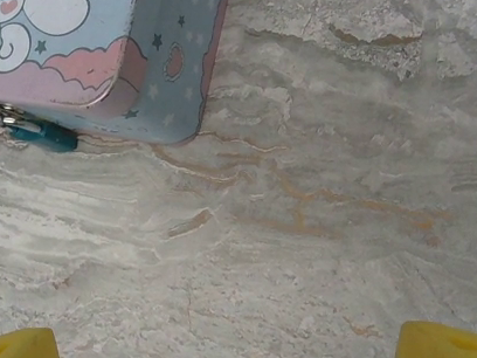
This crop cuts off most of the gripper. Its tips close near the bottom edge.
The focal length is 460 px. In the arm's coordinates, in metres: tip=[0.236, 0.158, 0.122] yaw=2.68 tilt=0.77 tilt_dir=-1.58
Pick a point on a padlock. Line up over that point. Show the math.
Padlock: pixel (41, 133)
Going straight down, the gripper lands at: (328, 311)
Gap right in the picture ≈ -0.134 m
Gap up in the picture ≈ 0.087 m
Picture right, in the arm's axes = (cos(yaw), sin(yaw)) = (cos(2.68), sin(2.68)) = (-0.895, 0.445)
Picture up, in the arm's axes = (-sin(yaw), cos(yaw)) = (-0.445, -0.895)
Move = gap right × picture right + gap up × picture up = -0.134 × (-0.895, 0.445) + 0.087 × (-0.445, -0.895) = (0.081, -0.137) m
New position = tip + move = (0.236, 0.158) + (0.081, -0.137) = (0.317, 0.021) m
Distance to move = √(0.081² + (-0.137)²) = 0.159 m
Lined up before the move (within 0.02 m)? 0.159 ≥ 0.02, so no
